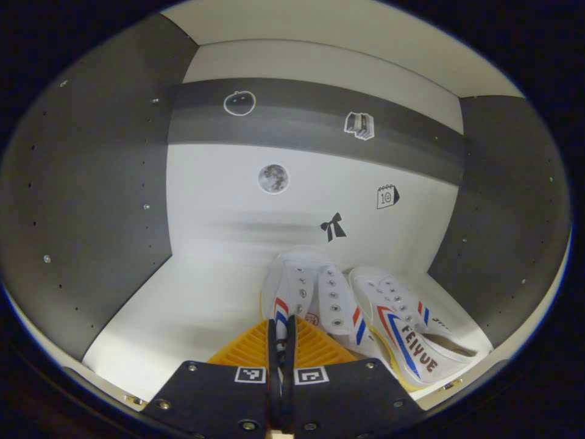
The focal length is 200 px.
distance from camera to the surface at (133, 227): 190 millimeters
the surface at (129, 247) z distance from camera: 181 millimeters
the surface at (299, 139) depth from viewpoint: 241 millimeters
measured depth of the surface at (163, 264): 269 millimeters
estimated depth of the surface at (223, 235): 288 millimeters
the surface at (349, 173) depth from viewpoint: 261 millimeters
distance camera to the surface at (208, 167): 248 millimeters
